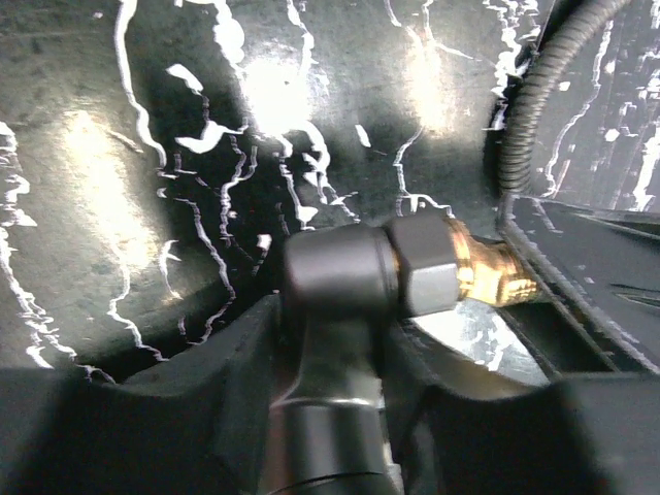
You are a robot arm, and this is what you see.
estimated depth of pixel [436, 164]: 181 mm
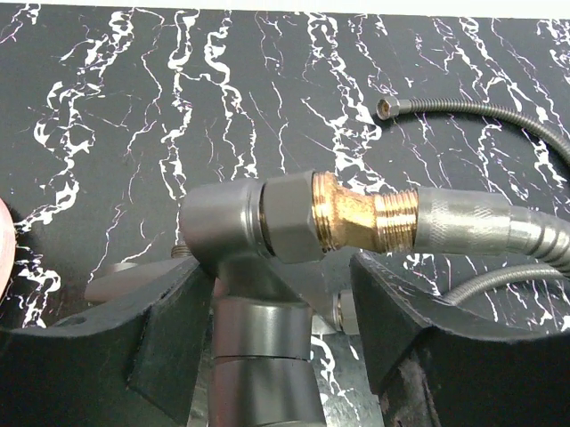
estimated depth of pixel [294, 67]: 390 mm
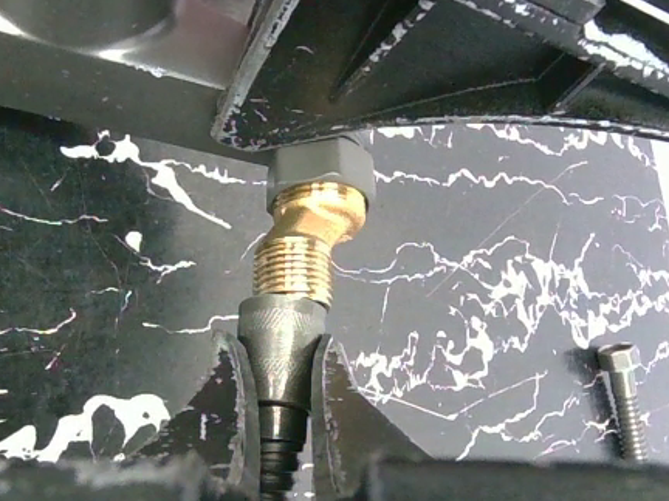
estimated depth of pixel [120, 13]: 138 mm
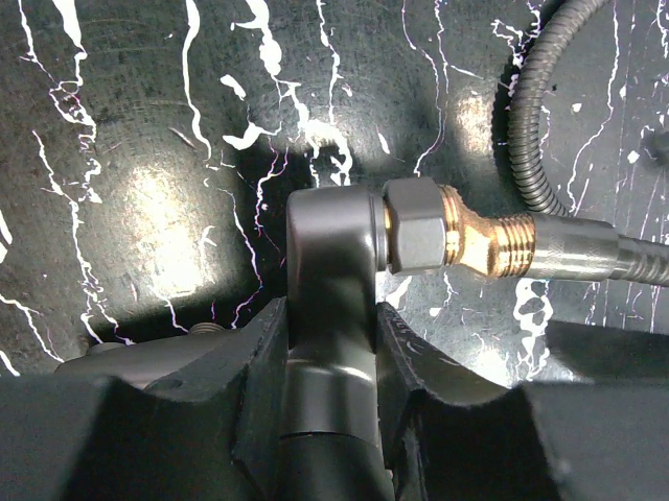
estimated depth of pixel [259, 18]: 159 mm
